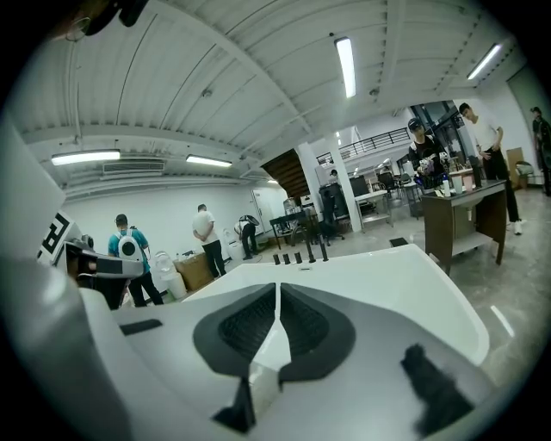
Is the point at 213,153 nearer to the point the photo was taken from than the point at 380,245?

Nope

What's the z-distance of the point at 359,183 from the camera?

3.1 metres

Depth-wise, the point at 308,130 or the point at 243,249: which comes first?

The point at 308,130

From this vantage point, how far off is the point at 259,156?

3.8 metres

What's the distance to the point at 216,262 from the camera position?

2.5 metres

